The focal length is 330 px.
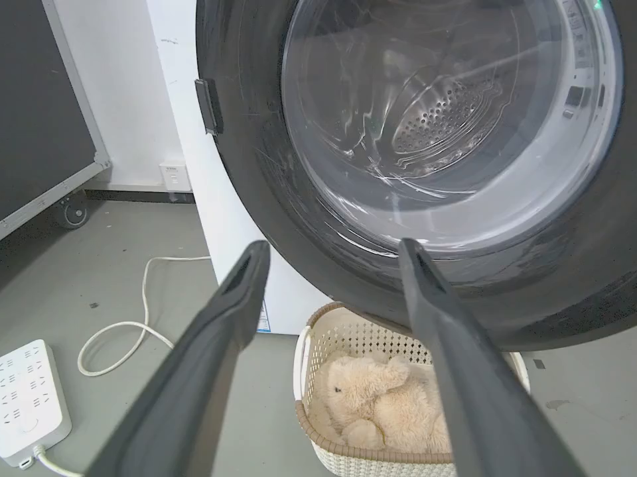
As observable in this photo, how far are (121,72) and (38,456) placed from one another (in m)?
0.925

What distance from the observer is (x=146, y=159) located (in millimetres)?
1098

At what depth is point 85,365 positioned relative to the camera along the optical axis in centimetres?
65.5

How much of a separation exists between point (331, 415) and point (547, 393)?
1.314 ft

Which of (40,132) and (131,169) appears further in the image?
(131,169)

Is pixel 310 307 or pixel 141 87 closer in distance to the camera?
pixel 310 307

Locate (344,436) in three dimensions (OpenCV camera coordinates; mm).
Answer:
(34, 265, 436)

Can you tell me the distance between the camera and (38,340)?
2.232ft

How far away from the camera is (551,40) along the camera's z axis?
0.326m

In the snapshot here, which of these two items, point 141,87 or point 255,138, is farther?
point 141,87

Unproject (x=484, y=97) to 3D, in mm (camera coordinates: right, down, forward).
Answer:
(205, -175, 381)

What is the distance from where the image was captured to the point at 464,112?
39.7cm

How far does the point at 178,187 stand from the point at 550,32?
42.59 inches

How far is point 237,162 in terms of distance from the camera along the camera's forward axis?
0.402m

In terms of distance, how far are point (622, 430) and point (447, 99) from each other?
1.979 feet

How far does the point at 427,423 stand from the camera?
0.423 m

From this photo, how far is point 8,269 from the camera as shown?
0.922 metres

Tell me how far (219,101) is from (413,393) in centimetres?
45.0

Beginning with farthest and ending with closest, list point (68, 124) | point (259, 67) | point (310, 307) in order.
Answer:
point (68, 124) > point (310, 307) > point (259, 67)

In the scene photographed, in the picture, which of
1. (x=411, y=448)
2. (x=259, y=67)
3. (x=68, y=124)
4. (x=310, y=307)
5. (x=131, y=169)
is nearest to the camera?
(x=259, y=67)

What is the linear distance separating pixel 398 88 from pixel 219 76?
0.213 meters

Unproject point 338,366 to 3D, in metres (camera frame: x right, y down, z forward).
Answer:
(0.030, 0.190, 0.487)

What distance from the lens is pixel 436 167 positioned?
1.451 ft
